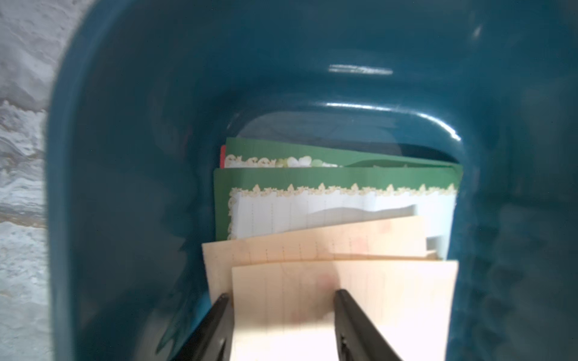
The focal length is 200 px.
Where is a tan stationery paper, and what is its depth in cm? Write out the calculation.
Position in the image: (384, 238)
Opposite edges: (206, 273), (425, 237)
Span in pixels = sqrt((425 - 206)^2 + (273 - 237)^2) = 222 px
Physical span ≈ 10.3 cm
Distance = focal length * physical span / span in pixels = 200 * 10.3 / 222 = 9.3 cm
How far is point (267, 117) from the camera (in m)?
0.101
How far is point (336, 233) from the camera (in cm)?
9.2
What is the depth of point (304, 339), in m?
0.092
